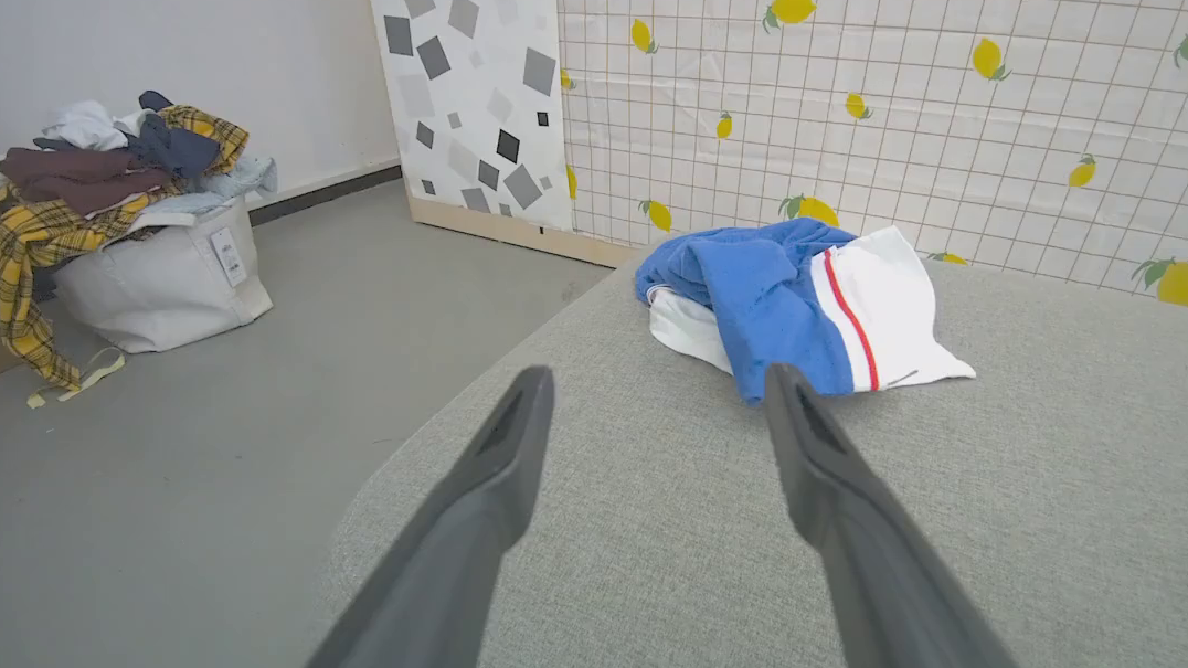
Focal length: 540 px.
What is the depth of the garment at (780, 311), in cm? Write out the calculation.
Actual size ~ 19.5 cm
Opposite edges: (652, 328), (932, 292)
Apparent size = sqrt((932 - 652)**2 + (328 - 292)**2) = 282 px
Distance from the camera = focal length * actual size / apparent size = 540 * 19.5 / 282 = 37.3 cm
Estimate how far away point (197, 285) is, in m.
1.036
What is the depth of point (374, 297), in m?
1.247
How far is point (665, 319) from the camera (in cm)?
39.3
